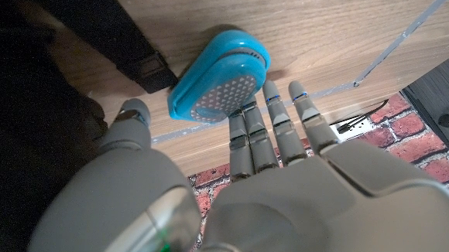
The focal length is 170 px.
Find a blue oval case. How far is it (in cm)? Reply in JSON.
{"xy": [221, 77], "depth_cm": 11.5}
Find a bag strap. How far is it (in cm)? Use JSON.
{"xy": [116, 39], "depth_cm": 10.0}
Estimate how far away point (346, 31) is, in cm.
16.1
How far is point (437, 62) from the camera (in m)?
0.32
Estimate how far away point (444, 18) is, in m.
0.20
